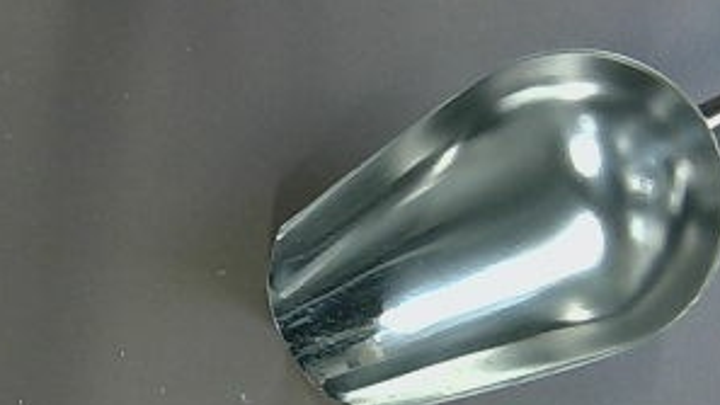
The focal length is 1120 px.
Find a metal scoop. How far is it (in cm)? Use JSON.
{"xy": [532, 229], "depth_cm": 36.3}
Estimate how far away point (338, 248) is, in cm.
36.8
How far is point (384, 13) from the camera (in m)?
0.389
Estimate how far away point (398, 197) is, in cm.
36.5
